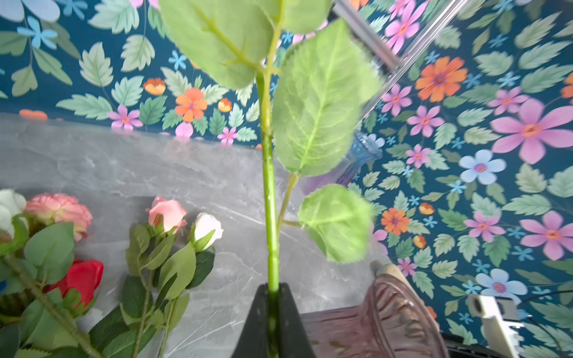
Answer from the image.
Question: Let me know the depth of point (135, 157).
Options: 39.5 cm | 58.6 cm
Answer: 39.5 cm

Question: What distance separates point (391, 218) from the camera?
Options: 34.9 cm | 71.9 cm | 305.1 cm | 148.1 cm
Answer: 71.9 cm

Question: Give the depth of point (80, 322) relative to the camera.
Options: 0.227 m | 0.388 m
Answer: 0.227 m

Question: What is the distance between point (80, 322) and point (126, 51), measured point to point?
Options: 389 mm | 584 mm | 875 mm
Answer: 389 mm

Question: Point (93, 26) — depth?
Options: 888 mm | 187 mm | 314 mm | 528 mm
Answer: 314 mm

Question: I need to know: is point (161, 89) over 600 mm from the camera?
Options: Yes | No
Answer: No

